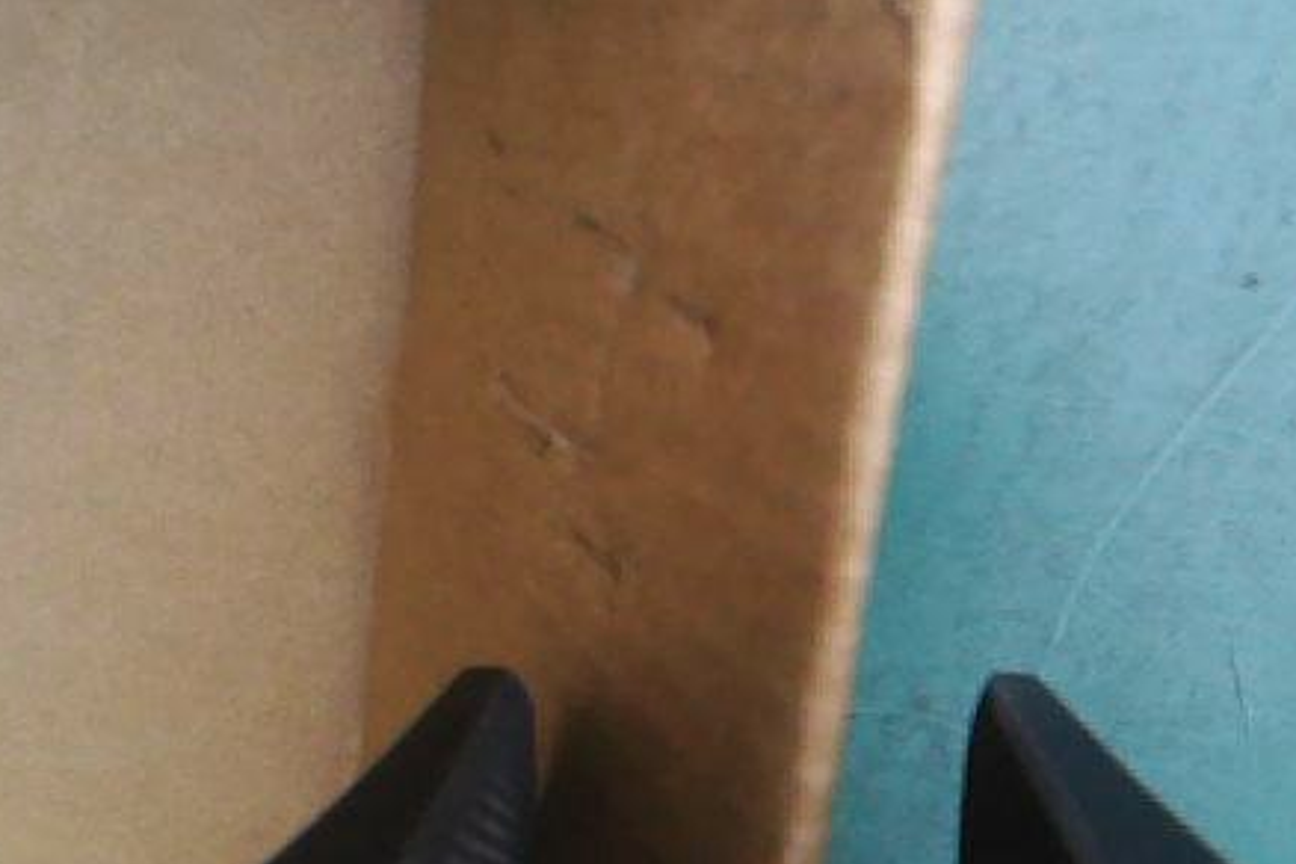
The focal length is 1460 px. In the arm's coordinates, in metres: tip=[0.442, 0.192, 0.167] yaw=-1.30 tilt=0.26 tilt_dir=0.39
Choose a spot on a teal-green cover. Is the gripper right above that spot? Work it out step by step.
Teal-green cover: pixel (1291, 433)
Going straight down, the gripper lands at: (748, 777)
Gap right in the image ≈ 0.069 m
Gap up in the image ≈ 0.021 m
Image right, in the arm's axes = (cos(yaw), sin(yaw)) = (cos(-1.30), sin(-1.30)) = (0.267, -0.964)
Image up, in the arm's axes = (-sin(yaw), cos(yaw)) = (0.964, 0.267)
Move = gap right × image right + gap up × image up = 0.069 × (0.267, -0.964) + 0.021 × (0.964, 0.267) = (0.039, -0.061) m
Goal = tip + move = (0.442, 0.192) + (0.039, -0.061) = (0.481, 0.131) m
Distance to move = √(0.039² + (-0.061)²) = 0.072 m
Lined up (within 0.02 m)? 0.072 ≥ 0.02, so no
